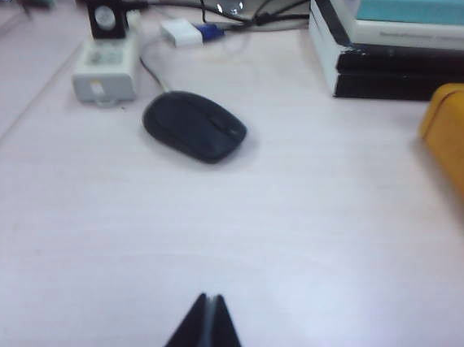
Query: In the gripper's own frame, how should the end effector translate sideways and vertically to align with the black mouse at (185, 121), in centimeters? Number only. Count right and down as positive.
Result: -5, 5
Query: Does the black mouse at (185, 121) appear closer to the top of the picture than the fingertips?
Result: yep
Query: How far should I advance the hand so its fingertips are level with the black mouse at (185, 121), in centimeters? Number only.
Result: 23
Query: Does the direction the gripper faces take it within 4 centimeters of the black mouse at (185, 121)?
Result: nope
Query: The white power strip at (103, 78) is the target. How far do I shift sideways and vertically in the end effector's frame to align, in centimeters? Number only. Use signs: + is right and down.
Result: -13, 3
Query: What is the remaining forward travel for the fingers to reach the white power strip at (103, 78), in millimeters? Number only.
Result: 284
